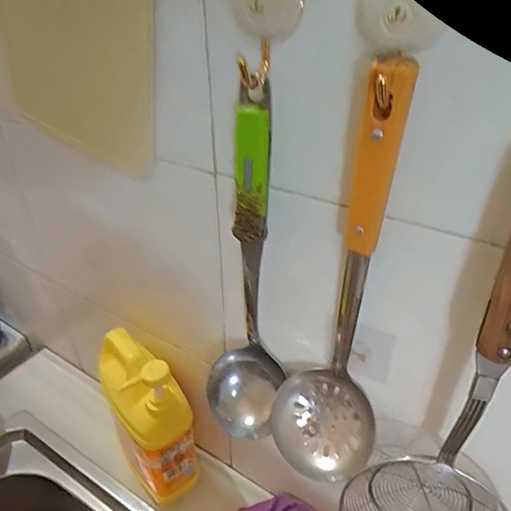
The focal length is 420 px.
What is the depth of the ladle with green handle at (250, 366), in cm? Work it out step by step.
Edges: (267, 78), (230, 433)
Actual size ≈ 30.3 cm
Apparent size = √((267 - 230)² + (433 - 78)²) = 357 px
Distance = focal length × actual size / apparent size = 420 × 30.3 / 357 = 35.6 cm
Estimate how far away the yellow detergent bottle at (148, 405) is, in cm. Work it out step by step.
Edges: (117, 327), (174, 500)
Actual size ≈ 22.5 cm
Apparent size = √((174 - 117)² + (500 - 327)²) = 182 px
Distance = focal length × actual size / apparent size = 420 × 22.5 / 182 = 51.9 cm
